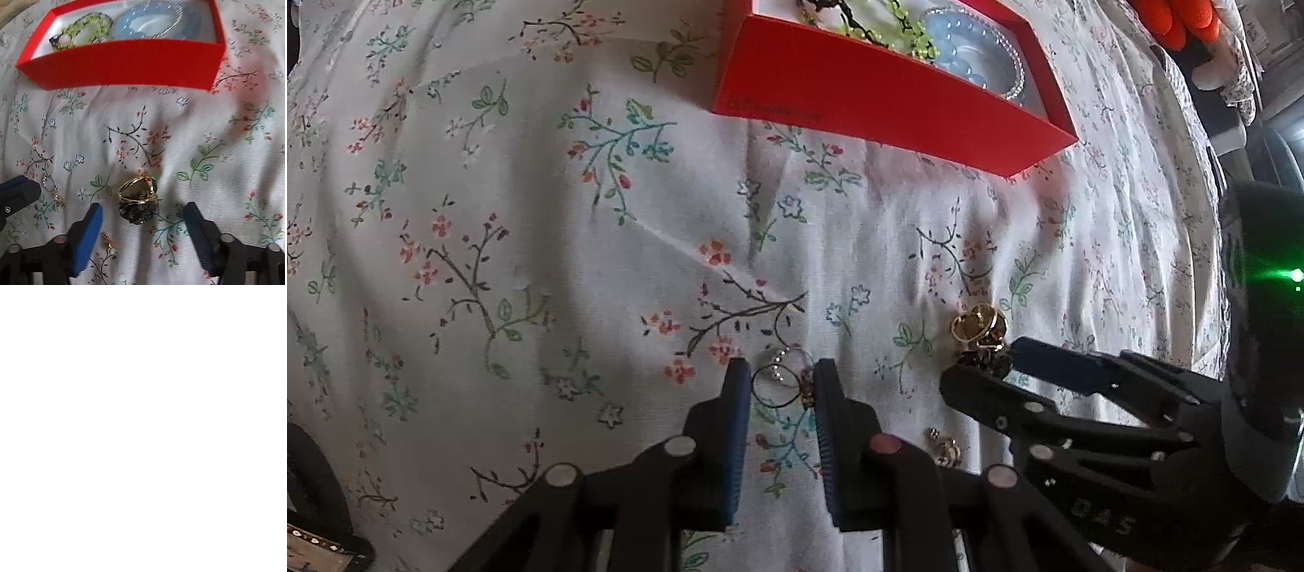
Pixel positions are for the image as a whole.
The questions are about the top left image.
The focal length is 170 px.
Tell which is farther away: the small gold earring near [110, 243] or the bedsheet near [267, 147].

The small gold earring.

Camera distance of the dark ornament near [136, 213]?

Roughly 117mm.

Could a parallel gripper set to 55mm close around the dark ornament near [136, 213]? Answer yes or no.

Yes.

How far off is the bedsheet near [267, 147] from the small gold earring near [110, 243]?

Roughly 151mm.

